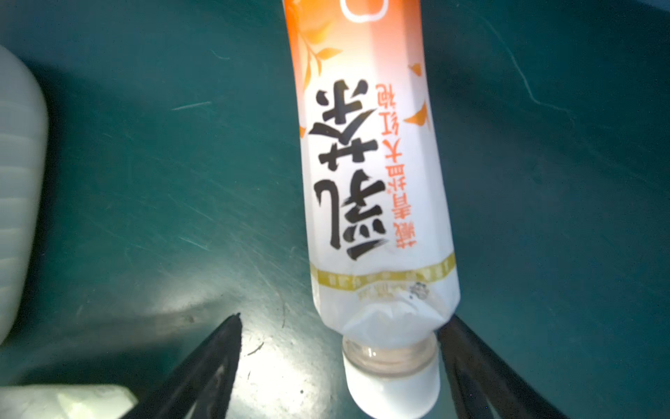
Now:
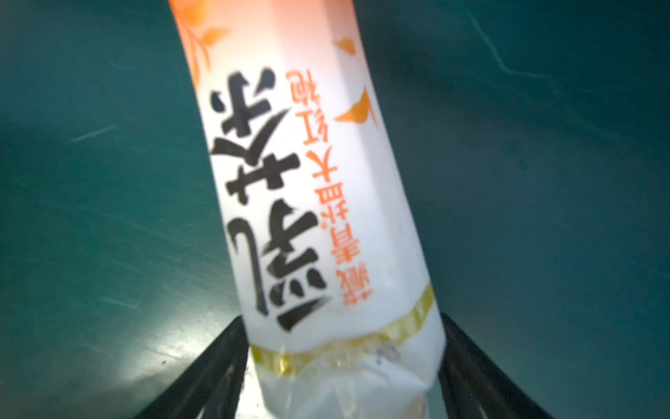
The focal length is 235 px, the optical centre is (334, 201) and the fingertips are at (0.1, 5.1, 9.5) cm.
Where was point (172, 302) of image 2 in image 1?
[236, 248]
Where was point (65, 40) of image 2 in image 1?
[180, 31]
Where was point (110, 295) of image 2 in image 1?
[187, 235]
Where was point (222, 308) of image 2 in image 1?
[274, 259]
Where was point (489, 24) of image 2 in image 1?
[525, 61]
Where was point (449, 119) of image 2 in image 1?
[482, 134]
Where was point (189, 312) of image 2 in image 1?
[248, 258]
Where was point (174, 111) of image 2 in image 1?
[258, 98]
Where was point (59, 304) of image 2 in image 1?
[146, 236]
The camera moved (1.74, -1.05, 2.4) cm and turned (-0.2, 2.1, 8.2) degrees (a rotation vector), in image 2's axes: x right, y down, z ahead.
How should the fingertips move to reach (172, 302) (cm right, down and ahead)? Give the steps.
In image 1: (236, 248)
Lens distortion: small
Corrected for the turn = (236, 248) rotated by (0.2, -2.1, -8.2) degrees = (234, 262)
Disparity in x = 234 - 172 = 62 px
Pixels from centre = 234 - 334 = -100 px
Depth = (focal length × move right - pixels from centre × move ahead) / disparity = (235 × 1.74 - (-100) × 2.4) / 62 = (408.9 - (-240)) / 62 = 648.9 / 62 = 10.5 cm
Right of the camera ≈ -7.2 cm
Down from the camera ≈ 4.2 cm
Offset = (right, down, depth) - fingertips = (-7.2, 4.2, 10.5) - (0.1, 5.1, 9.5) = (-7.3, -0.9, 1.0) cm
Between the fingers? no
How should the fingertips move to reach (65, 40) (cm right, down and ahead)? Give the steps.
In image 1: (180, 31)
Lens distortion: small
Corrected for the turn = (180, 31) rotated by (0.2, -2.1, -8.2) degrees = (143, 50)
Disparity in x = 143 - 65 = 78 px
Pixels from centre = 143 - 334 = -191 px
Depth = (focal length × move right - pixels from centre × move ahead) / disparity = (235 × 1.74 - (-191) × 2.4) / 78 = (408.9 - (-458.4)) / 78 = 867.3 / 78 = 11.1 cm
Right of the camera ≈ -12.8 cm
Down from the camera ≈ -7.1 cm
Offset = (right, down, depth) - fingertips = (-12.8, -7.1, 11.1) - (0.1, 5.1, 9.5) = (-12.9, -12.2, 1.6) cm
Between the fingers? no
